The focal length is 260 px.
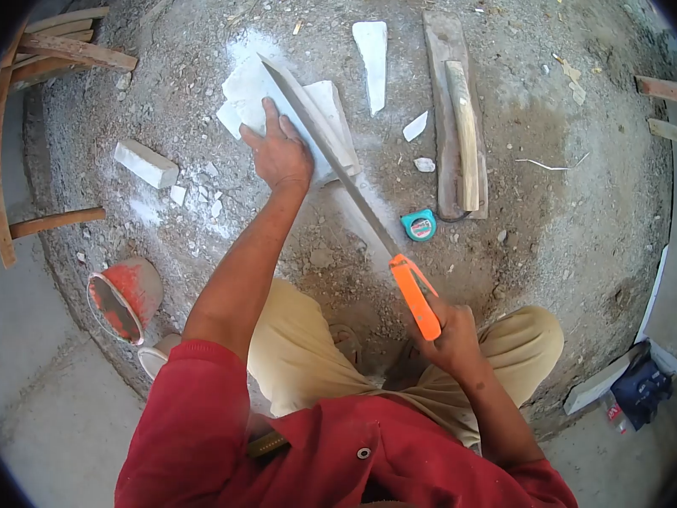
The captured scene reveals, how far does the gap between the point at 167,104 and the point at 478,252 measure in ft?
2.89

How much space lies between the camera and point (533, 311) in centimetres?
35.1

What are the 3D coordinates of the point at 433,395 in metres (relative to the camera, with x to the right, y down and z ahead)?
(0.178, 0.265, 0.412)

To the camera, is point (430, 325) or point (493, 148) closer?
point (430, 325)

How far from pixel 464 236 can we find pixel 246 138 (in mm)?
487

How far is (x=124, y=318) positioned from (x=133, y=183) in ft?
1.55

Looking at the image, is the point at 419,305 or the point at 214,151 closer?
the point at 419,305

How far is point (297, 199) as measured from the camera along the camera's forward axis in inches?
14.54

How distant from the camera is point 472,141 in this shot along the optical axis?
402mm

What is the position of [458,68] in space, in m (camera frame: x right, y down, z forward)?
(0.232, -0.365, 0.374)

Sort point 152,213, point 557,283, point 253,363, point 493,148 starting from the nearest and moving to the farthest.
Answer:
1. point 253,363
2. point 493,148
3. point 557,283
4. point 152,213

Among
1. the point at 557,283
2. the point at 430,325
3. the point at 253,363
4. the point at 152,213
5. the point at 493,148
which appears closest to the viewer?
the point at 430,325

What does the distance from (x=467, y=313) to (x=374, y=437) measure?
0.19 metres

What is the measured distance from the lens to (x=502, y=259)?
1.770 feet

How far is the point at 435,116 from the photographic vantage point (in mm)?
453

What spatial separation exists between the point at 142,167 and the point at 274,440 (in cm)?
67.8

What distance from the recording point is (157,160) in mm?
523

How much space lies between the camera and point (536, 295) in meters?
0.56

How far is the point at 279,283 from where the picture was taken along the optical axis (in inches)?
15.23

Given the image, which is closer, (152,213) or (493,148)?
(493,148)

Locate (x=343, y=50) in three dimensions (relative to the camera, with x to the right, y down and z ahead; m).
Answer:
(0.007, -0.440, 0.434)

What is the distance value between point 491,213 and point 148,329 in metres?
1.28

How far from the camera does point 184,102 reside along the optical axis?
505mm
